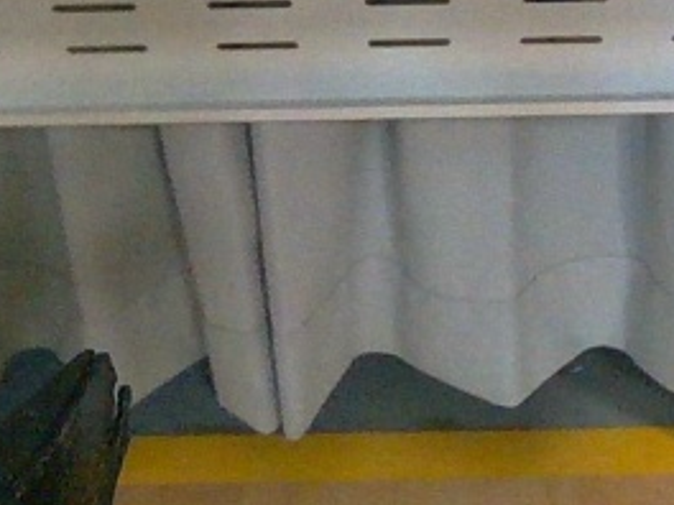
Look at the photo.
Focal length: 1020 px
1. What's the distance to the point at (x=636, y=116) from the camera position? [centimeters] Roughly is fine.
74 centimeters
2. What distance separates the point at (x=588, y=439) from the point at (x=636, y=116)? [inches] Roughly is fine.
10 inches
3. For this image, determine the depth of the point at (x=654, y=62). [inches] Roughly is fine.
25 inches
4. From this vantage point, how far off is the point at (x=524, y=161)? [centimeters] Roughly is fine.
78 centimeters
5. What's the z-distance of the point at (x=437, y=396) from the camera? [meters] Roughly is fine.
0.85 meters
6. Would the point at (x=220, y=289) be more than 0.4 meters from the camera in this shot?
yes
